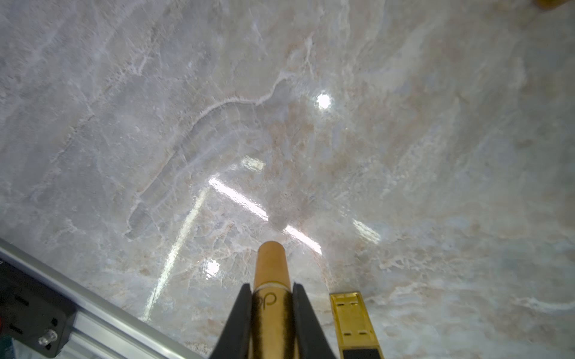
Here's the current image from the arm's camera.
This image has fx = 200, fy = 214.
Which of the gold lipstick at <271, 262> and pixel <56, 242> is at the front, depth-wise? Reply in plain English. The gold lipstick at <271, 262> is nearer.
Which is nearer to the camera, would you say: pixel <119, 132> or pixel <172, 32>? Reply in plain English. That's pixel <172, 32>.
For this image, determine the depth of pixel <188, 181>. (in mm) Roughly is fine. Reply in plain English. That's 144mm.
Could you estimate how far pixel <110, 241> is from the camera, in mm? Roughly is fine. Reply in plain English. Looks like 166mm.
